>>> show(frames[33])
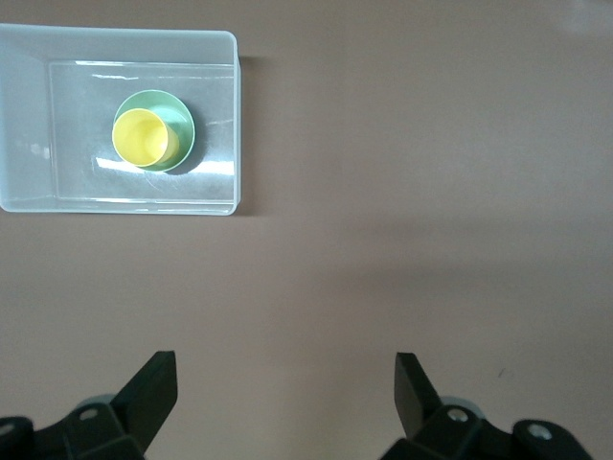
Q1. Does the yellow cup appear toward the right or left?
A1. left

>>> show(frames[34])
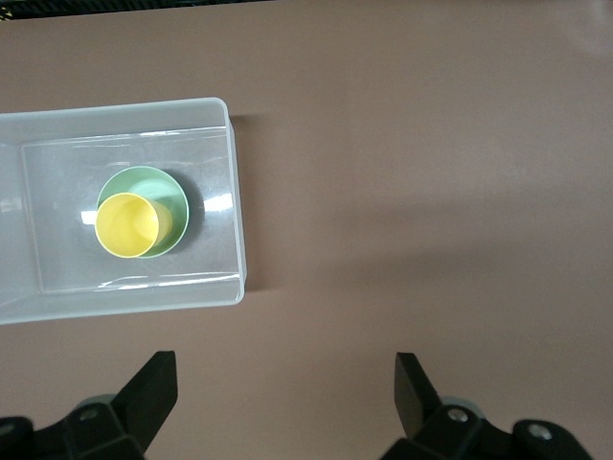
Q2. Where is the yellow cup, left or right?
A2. left

